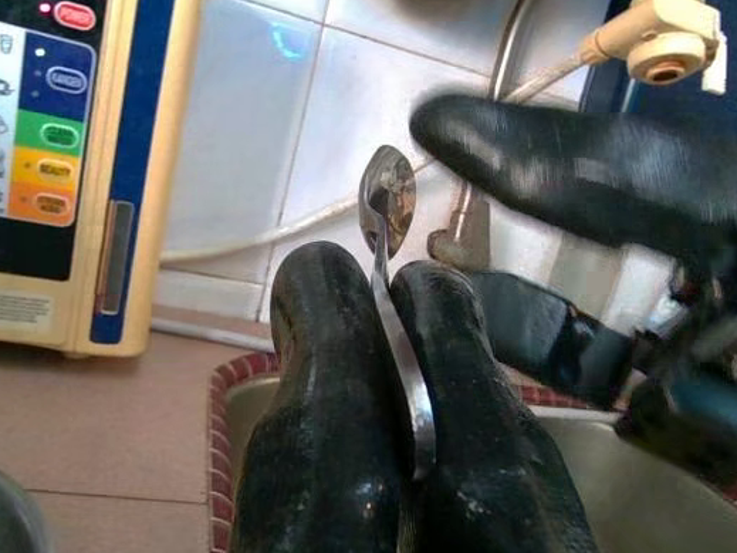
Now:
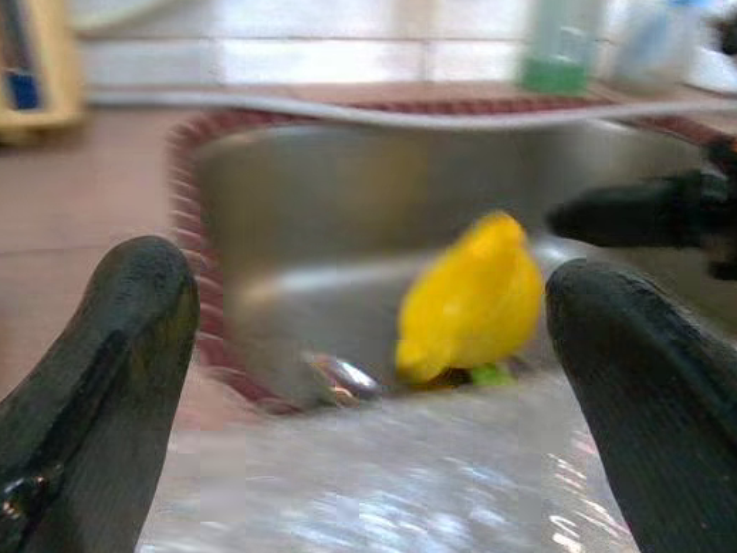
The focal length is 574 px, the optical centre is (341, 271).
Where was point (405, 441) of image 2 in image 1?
out of view
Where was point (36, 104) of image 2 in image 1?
[112, 339]
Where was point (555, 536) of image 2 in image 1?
out of view
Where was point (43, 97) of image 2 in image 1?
[120, 334]
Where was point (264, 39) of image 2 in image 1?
hidden
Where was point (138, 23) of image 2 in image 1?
[204, 263]
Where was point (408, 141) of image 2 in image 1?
hidden
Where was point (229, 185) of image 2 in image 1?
[250, 424]
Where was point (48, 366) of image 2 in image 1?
on the gripper
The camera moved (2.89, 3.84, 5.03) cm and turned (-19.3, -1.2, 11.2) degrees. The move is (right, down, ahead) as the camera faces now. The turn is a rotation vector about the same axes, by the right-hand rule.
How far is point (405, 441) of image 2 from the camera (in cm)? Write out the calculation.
In image 1: out of view, so can't triangulate
Depth ~ 11.8 cm
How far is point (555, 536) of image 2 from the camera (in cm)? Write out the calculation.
In image 1: out of view, so can't triangulate
Depth ~ 11.0 cm
